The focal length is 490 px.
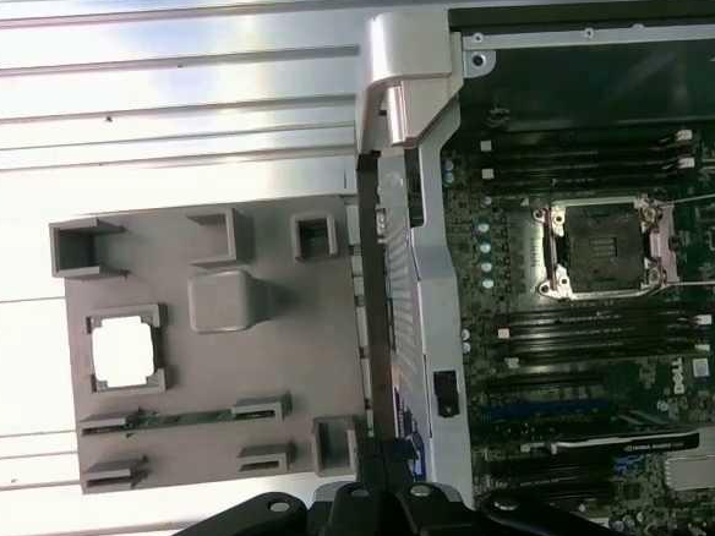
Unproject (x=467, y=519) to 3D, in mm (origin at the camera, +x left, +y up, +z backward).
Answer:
(-22, -51, -97)

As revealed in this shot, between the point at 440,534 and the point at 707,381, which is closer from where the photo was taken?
the point at 440,534

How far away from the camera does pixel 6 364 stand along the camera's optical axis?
1.191 ft

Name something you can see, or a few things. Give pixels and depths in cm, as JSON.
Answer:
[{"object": "thin green strip", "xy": [163, 419], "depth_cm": 35.3}, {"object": "cpu", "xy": [124, 351], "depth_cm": 34.6}]

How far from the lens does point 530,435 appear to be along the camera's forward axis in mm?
301

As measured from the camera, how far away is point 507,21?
0.707 feet

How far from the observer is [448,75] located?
0.215 meters

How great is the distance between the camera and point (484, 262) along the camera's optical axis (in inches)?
14.02

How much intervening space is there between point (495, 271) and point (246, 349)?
0.640 ft

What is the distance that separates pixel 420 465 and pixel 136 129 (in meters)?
0.323

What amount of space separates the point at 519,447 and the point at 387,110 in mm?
214

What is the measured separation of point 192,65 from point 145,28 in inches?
1.91

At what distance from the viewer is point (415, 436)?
9.80 inches

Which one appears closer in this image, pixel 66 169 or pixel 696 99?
pixel 696 99

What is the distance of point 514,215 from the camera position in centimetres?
36.2

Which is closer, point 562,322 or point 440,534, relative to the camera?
point 440,534

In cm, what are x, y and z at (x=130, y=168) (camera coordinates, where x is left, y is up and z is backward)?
(17.7, 7.8, -37.4)

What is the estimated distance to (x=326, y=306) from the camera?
36.9 cm
